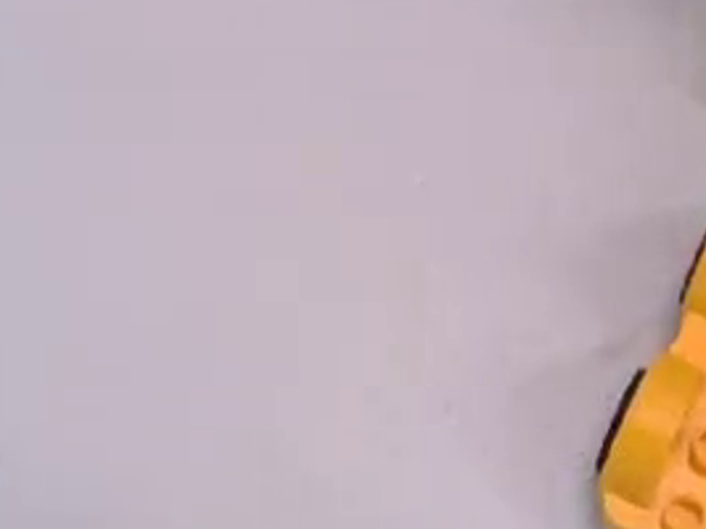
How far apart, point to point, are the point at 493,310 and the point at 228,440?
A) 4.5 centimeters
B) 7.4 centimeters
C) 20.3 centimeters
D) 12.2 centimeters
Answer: B) 7.4 centimeters
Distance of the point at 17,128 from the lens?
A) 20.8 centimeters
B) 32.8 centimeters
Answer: B) 32.8 centimeters
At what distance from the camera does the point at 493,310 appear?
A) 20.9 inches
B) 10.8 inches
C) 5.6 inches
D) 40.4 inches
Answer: B) 10.8 inches
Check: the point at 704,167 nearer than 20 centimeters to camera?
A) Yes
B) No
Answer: B) No
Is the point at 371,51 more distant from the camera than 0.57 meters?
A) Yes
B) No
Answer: B) No
